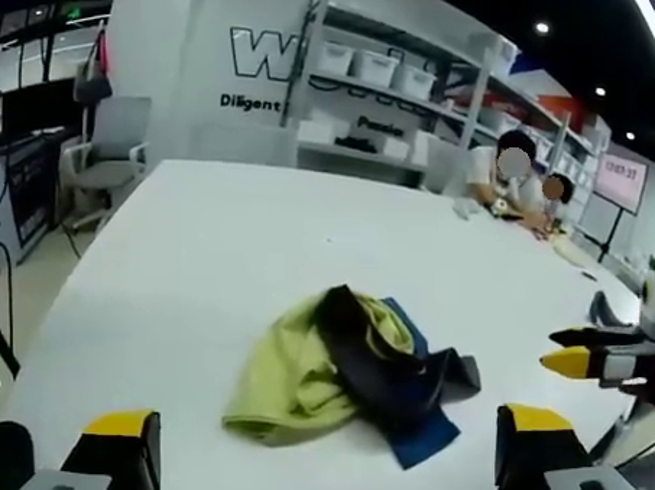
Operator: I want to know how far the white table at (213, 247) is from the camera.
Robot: 527 mm.
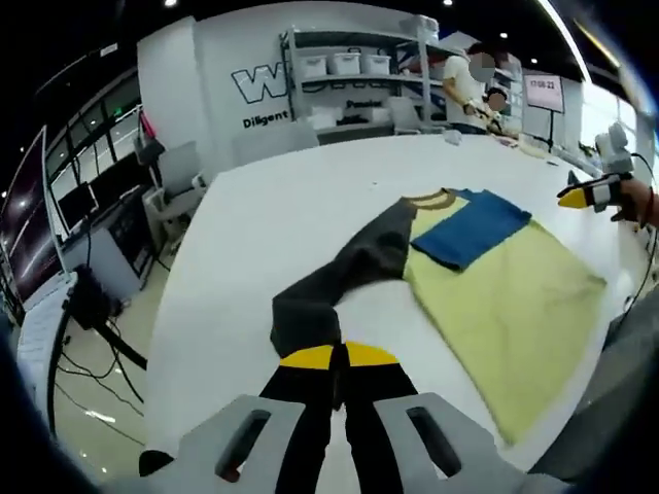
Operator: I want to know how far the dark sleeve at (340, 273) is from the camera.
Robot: 259 mm.
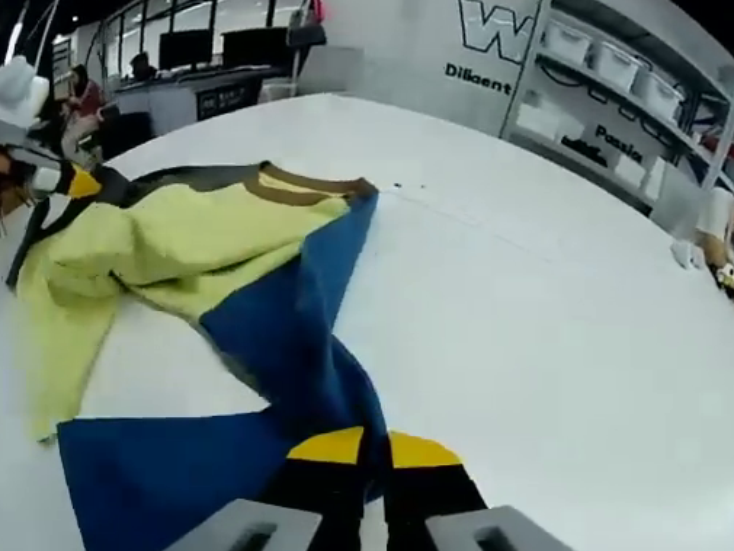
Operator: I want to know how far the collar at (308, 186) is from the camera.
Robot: 311 mm.
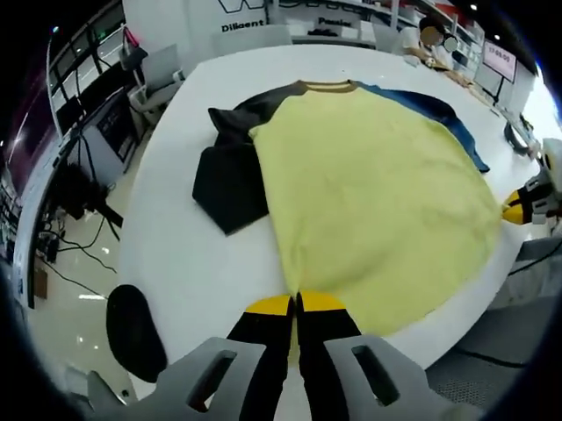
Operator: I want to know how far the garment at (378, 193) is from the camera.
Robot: 164 mm.
